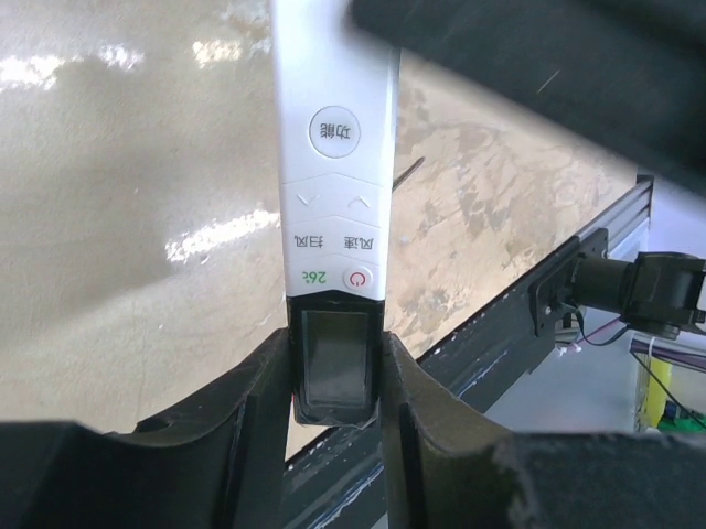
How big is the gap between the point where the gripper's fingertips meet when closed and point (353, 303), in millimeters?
31

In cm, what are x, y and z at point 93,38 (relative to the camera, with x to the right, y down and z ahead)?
(-11.2, -9.7, 17.8)

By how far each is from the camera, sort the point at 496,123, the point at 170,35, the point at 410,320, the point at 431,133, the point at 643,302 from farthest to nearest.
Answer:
the point at 643,302 > the point at 496,123 > the point at 410,320 > the point at 431,133 > the point at 170,35

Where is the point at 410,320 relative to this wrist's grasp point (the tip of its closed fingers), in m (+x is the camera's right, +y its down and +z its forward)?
(0.050, 0.018, 0.205)

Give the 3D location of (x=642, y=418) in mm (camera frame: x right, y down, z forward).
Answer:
(612, 326, 921)

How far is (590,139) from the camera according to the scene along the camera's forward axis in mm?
79

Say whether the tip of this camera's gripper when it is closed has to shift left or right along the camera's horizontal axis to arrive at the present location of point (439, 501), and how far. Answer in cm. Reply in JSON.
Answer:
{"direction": "right", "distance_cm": 1.7}

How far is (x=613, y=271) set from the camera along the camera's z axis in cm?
48.9

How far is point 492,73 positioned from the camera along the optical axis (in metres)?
0.080

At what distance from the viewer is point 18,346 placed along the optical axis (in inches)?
7.11

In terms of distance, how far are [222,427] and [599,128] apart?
0.084 m

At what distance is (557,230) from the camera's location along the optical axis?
0.509 m

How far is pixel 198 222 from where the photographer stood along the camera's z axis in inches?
8.71

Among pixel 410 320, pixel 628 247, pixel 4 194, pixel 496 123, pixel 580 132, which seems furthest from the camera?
pixel 628 247

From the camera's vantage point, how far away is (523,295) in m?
0.470

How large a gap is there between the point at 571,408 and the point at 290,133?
665mm

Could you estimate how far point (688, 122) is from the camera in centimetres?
7.6

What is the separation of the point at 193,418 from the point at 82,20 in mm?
184

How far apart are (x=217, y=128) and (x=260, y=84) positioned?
0.035 m

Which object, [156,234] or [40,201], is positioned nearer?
[40,201]

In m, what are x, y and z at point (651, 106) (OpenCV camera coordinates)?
(0.052, -0.029, 0.076)

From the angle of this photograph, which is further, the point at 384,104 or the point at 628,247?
the point at 628,247

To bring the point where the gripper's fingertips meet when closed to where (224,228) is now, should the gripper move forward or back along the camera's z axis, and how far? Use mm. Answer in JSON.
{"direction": "forward", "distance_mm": 84}

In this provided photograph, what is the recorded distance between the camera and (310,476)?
305mm

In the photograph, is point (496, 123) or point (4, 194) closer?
point (4, 194)

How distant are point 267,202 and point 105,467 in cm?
22.0

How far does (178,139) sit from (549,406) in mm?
557
